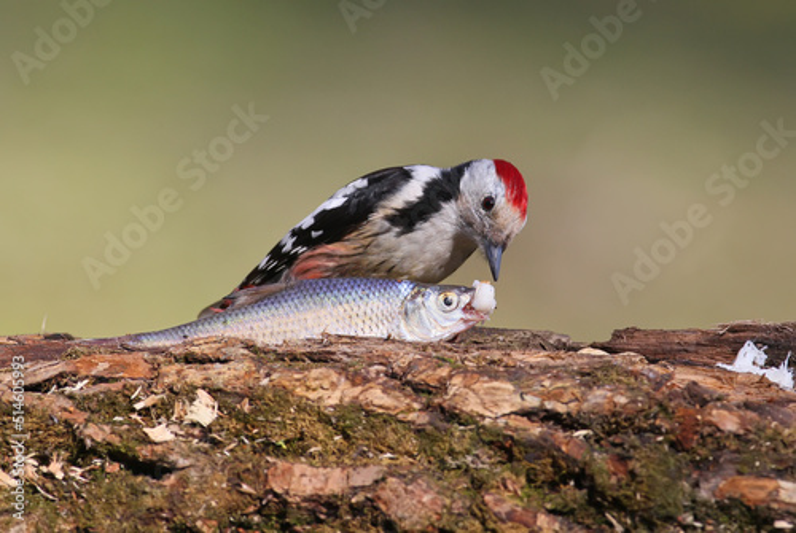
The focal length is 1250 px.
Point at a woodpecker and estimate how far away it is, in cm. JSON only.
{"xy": [398, 229], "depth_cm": 49.6}
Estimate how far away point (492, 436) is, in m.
0.33
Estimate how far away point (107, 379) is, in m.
0.35
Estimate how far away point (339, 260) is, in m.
0.50
